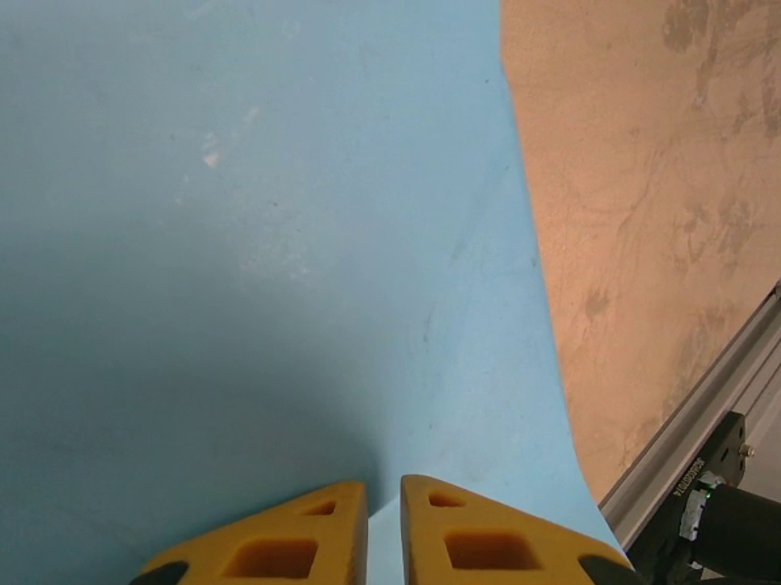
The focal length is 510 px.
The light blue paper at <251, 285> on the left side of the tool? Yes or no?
yes

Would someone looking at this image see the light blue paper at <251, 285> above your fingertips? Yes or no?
yes

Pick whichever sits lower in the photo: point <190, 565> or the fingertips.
point <190, 565>

